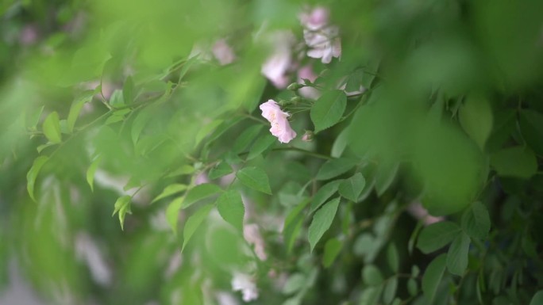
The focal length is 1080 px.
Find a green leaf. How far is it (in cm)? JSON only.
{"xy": [322, 222], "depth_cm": 70.6}
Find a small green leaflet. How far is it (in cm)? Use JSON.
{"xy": [293, 224], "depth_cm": 89.9}
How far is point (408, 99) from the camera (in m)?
0.458
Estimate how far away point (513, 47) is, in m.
0.434
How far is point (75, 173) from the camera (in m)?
0.758
